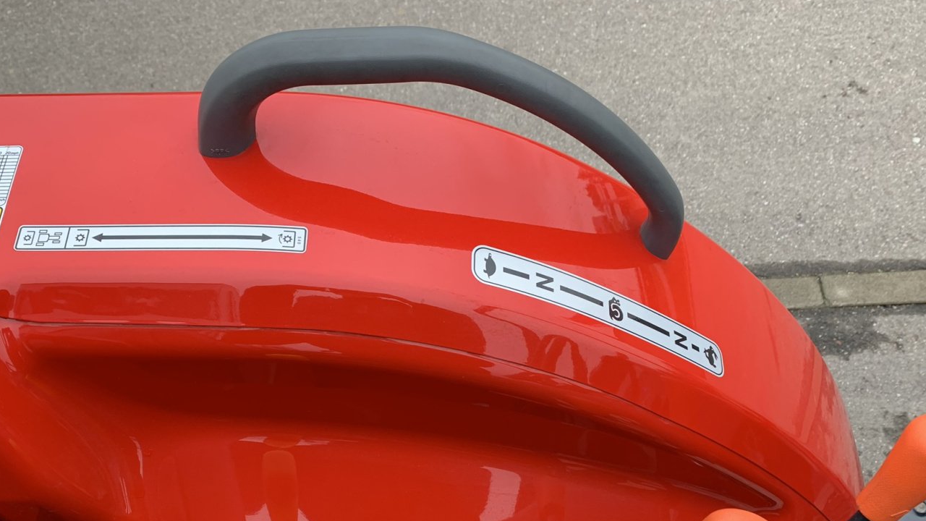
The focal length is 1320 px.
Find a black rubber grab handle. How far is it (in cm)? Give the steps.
Location: (440, 69)
Opposite edges: (225, 58), (673, 180)
Size in the image = √((673 - 225)² + (180 - 58)²) = 464 px
Real size ≈ 30.0 cm
Distance from the camera = focal length · real size / size in the image = 1320 · 30.0 / 464 = 85.3 cm
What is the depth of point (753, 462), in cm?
95.3
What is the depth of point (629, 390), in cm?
90.6
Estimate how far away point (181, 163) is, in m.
0.927
